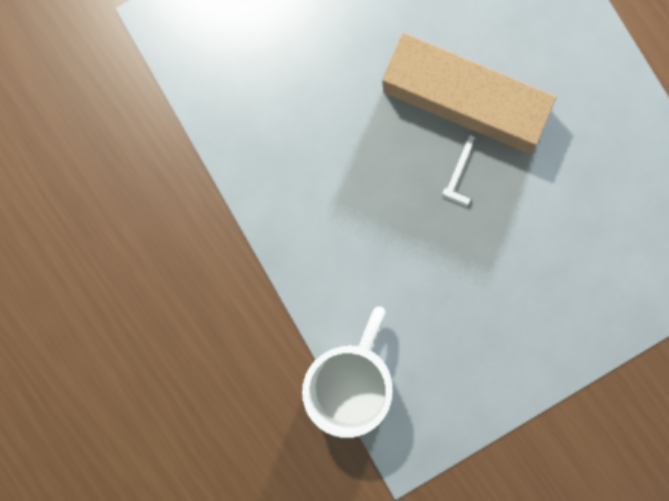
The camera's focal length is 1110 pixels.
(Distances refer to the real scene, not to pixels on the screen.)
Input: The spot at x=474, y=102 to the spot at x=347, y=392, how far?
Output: 0.267 m
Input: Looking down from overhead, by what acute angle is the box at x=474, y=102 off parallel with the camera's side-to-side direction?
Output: 23 degrees
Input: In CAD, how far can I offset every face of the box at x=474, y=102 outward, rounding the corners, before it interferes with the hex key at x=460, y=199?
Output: 0.005 m
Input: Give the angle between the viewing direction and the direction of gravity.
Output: 5 degrees
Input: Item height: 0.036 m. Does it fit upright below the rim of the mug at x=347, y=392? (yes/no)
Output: yes
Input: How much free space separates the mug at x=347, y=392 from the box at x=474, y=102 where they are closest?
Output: 0.173 m
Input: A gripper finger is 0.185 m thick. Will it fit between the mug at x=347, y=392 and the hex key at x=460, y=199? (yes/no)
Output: no
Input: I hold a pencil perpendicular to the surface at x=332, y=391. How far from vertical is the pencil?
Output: 0 degrees
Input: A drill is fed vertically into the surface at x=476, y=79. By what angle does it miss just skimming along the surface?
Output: 90 degrees
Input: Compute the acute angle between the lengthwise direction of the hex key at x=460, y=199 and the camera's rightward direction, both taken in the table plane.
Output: 67 degrees
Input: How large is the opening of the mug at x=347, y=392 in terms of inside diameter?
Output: 0.062 m
